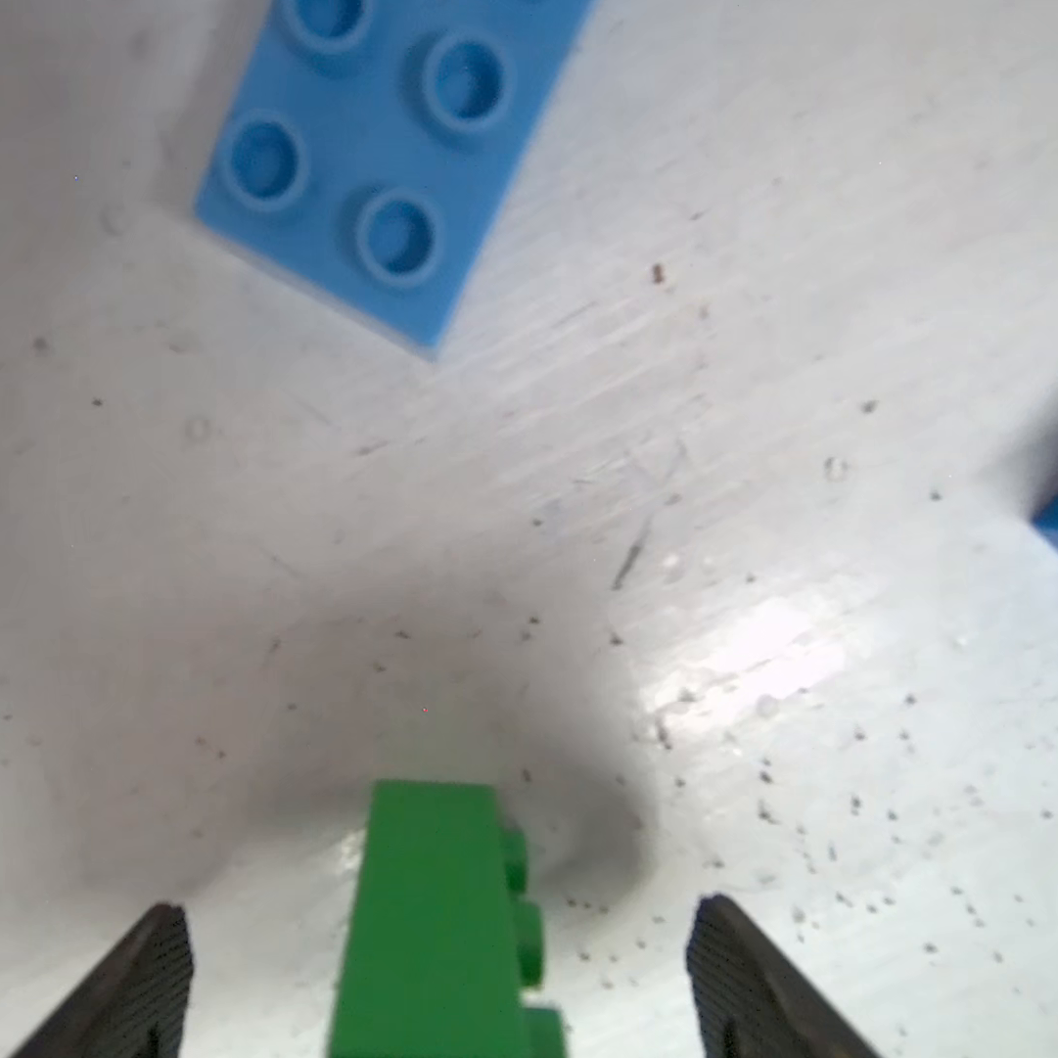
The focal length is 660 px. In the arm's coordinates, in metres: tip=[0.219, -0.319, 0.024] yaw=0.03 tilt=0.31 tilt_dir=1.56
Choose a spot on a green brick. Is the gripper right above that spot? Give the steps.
Green brick: pixel (445, 1055)
Spot straight below the gripper: (430, 868)
Offset right in the image ~ 0.001 m
Offset up in the image ~ 0.012 m (measured in the arm's xy plane; from this camera angle, the point appears below the landing spot)
Image right, in the arm's axes = (cos(yaw), sin(yaw)) = (cos(0.03), sin(0.03)) = (1.000, 0.030)
Image up, in the arm's axes = (-sin(yaw), cos(yaw)) = (-0.030, 1.000)
Move = offset right * image right + offset up * image up = 0.001 * (1.000, 0.030) + 0.012 * (-0.030, 1.000) = (0.001, 0.012) m
New position = tip + move = (0.219, -0.319) + (0.001, 0.012) = (0.220, -0.307) m
Length of the move = sqrt(0.001**2 + 0.012**2) = 0.012 m
Lined up (within 0.02 m)? 0.012 < 0.02, so yes
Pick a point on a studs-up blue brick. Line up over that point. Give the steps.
Studs-up blue brick: pixel (399, 76)
Spot straight below the gripper: (430, 868)
Offset right in the image ~ -0.003 m
Offset up in the image ~ 0.103 m
Image right, in the arm's axes = (cos(yaw), sin(yaw)) = (cos(0.03), sin(0.03)) = (1.000, 0.030)
Image up, in the arm's axes = (-sin(yaw), cos(yaw)) = (-0.030, 1.000)
Move = offset right * image right + offset up * image up = -0.003 * (1.000, 0.030) + 0.103 * (-0.030, 1.000) = (-0.006, 0.103) m
New position = tip + move = (0.219, -0.319) + (-0.006, 0.103) = (0.213, -0.216) m
Length of the move = sqrt((-0.006)**2 + 0.103**2) = 0.103 m
Lined up before moving (within 0.02 m)? 0.103 >= 0.02, so no
